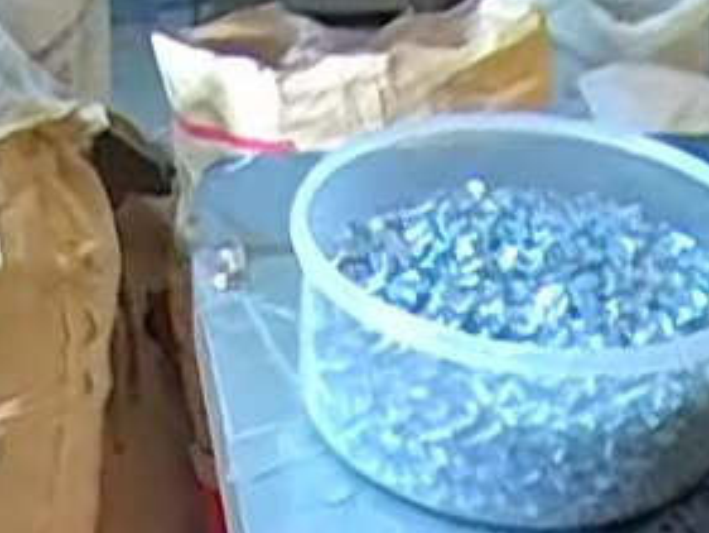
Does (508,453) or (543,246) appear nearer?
(508,453)

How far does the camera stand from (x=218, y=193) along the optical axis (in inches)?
24.44

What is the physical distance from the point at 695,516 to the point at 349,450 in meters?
0.105

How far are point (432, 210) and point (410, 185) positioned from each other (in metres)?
0.012

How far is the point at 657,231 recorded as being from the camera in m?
0.557

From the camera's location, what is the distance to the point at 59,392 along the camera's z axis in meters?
1.245

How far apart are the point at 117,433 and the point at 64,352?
12.20 inches

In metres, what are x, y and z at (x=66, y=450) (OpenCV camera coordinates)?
(-0.228, 0.146, 1.279)

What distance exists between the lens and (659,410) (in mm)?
477

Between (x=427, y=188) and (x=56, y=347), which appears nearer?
(x=427, y=188)

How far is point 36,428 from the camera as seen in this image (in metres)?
1.245

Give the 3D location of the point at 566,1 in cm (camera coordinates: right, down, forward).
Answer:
(28.4, -35.6, 222.0)

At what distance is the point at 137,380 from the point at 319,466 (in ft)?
3.305

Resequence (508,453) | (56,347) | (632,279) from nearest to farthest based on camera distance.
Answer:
1. (508,453)
2. (632,279)
3. (56,347)

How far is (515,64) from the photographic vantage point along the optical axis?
1375 mm

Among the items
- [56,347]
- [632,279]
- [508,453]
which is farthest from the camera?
[56,347]

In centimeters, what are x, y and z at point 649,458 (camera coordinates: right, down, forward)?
(8.7, 5.7, 48.2)

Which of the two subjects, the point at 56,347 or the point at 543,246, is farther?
the point at 56,347

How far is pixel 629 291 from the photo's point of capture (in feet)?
1.704

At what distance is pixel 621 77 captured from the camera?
2237mm

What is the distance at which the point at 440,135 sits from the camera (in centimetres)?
58.1

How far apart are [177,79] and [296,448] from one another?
3.046ft

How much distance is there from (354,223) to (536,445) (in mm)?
120
